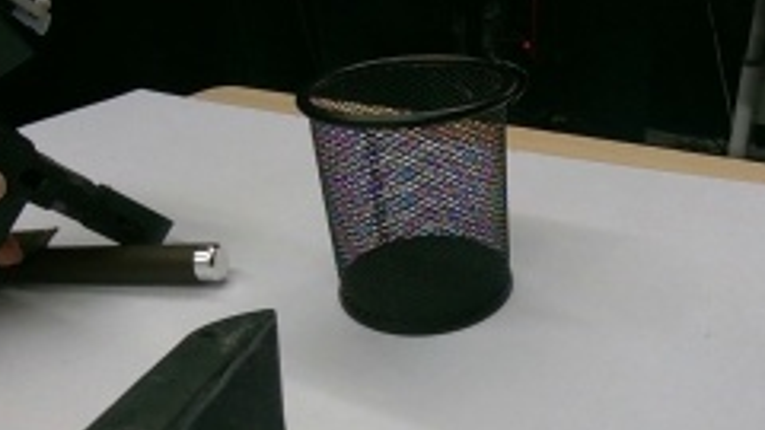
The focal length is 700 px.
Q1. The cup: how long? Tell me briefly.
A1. Around 12.5 centimetres long.

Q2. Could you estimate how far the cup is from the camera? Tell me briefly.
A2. Approximately 27.4 centimetres.

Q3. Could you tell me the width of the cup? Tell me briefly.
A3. 7.5 centimetres

